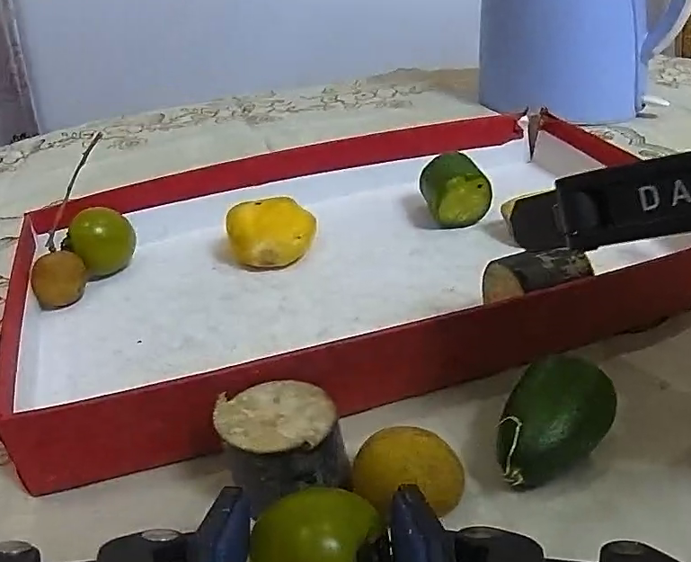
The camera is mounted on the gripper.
- Say the depth of the spot at (671, 13).
- 0.499 m.
- Please determine how far apart the spot at (353, 530) and the spot at (676, 263) are.
- 0.178 m.
- Next, the distance between the spot at (67, 441) and the spot at (536, 436).
- 0.141 m.
- Compute the depth of the spot at (676, 263) in camera coordinates.
- 0.247 m.
- How far does the spot at (203, 405) lie from the point of view of this shot?
- 0.199 m.
